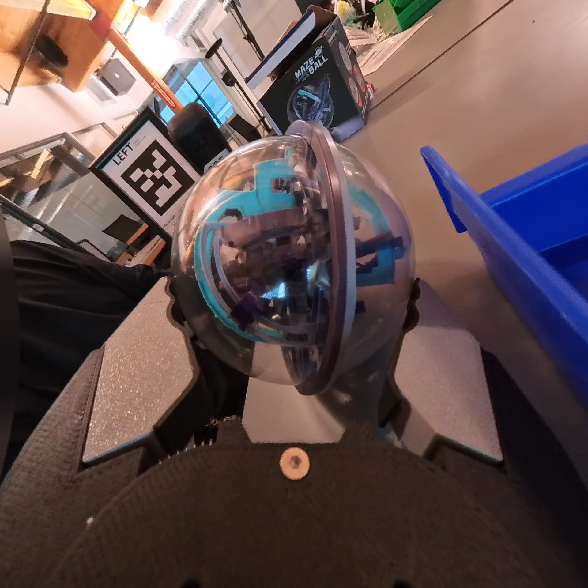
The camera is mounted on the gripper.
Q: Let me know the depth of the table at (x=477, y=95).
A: roughly 31.7cm
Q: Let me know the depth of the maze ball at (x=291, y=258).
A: roughly 10.1cm
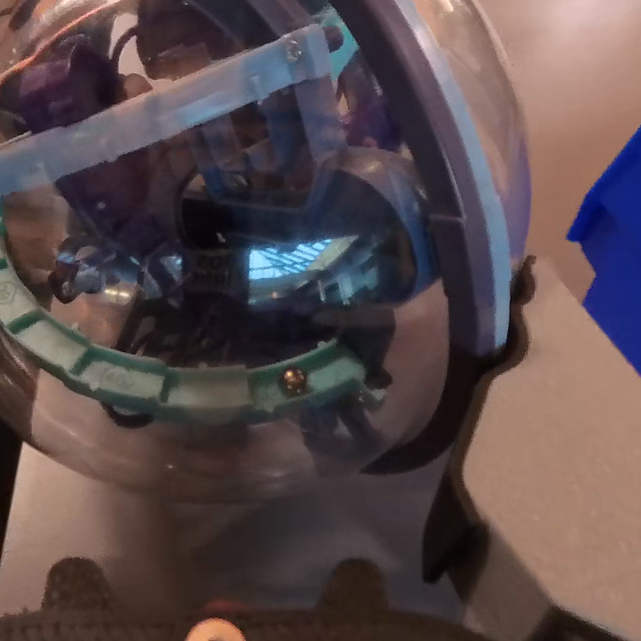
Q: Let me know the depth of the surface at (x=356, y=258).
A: roughly 9.2cm
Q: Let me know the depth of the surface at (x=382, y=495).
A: roughly 19.7cm
